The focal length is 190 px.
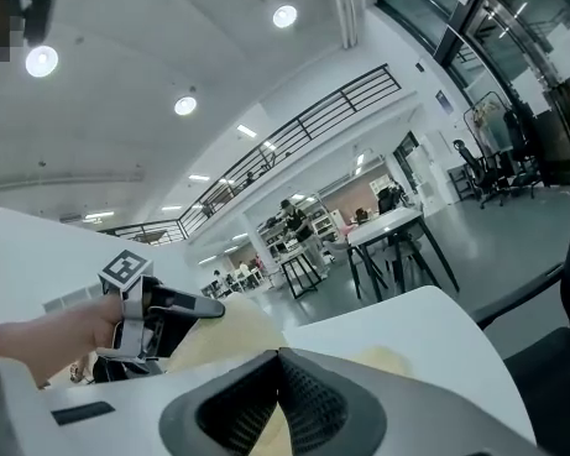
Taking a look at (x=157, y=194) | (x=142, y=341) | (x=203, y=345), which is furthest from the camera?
(x=157, y=194)

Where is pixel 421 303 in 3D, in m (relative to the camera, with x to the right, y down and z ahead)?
(0.342, 0.177, 0.385)

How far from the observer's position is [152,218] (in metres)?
8.52

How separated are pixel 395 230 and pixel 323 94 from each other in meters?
4.75

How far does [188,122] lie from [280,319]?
5.89 meters

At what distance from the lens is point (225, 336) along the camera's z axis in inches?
9.23

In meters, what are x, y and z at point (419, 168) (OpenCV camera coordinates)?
(3.700, -1.731, 4.557)

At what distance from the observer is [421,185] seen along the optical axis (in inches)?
191.16

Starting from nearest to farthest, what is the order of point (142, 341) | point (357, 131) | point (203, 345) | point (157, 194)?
1. point (142, 341)
2. point (203, 345)
3. point (357, 131)
4. point (157, 194)

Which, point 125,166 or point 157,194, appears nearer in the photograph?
point 125,166

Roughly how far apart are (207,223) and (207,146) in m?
2.78

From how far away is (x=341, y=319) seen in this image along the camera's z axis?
520mm

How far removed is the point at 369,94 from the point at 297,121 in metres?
1.96

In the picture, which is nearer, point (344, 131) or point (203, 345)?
point (203, 345)

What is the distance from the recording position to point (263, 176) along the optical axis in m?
4.92

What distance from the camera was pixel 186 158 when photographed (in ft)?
20.49

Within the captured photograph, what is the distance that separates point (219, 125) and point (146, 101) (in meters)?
2.27

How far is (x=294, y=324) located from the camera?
7.617ft

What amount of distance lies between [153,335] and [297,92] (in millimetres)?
6028

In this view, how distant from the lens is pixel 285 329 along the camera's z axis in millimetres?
2311

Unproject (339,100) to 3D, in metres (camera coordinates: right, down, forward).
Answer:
(1.381, -3.279, 4.348)

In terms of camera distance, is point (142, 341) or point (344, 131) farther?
point (344, 131)

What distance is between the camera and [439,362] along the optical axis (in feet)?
0.67
